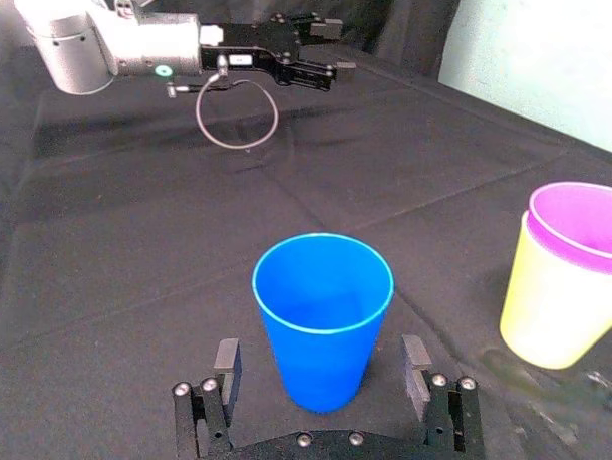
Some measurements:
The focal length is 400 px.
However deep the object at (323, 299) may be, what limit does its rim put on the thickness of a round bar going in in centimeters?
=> 6.0
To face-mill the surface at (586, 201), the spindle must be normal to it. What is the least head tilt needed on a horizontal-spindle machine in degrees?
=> 6
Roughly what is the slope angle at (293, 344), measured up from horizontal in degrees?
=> 82
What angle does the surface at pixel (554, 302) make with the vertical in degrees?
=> 6
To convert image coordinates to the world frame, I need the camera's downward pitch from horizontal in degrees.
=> 38
